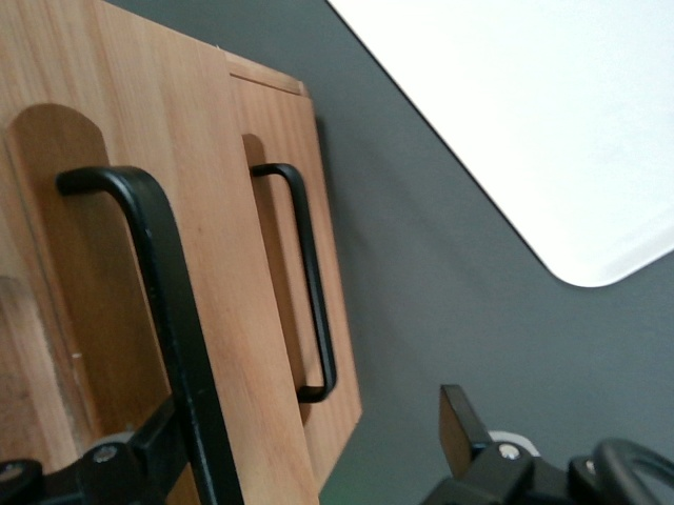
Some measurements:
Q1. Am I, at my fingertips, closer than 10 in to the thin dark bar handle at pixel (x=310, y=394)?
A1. Yes

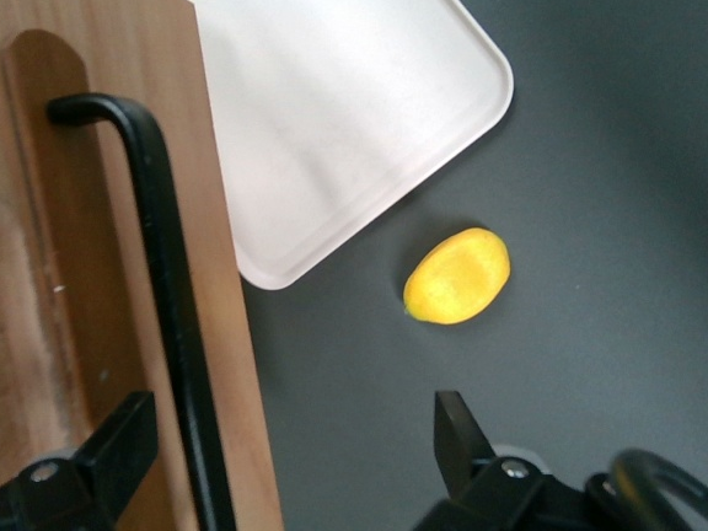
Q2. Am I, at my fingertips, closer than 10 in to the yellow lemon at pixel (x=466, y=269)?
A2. Yes

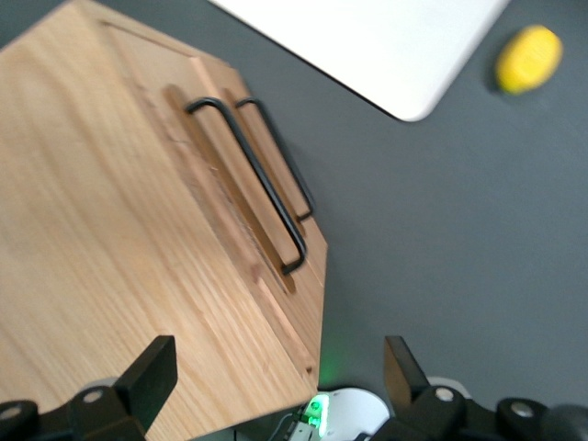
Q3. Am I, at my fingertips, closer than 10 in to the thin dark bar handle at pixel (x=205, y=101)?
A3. Yes

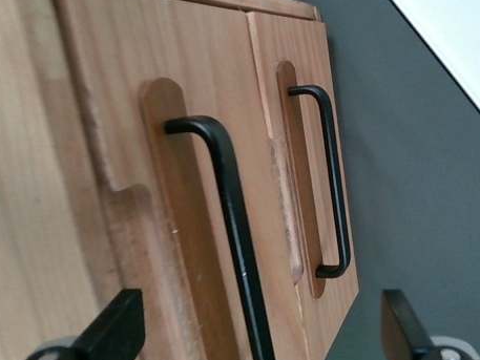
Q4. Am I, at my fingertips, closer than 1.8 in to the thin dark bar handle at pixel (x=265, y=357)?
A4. No

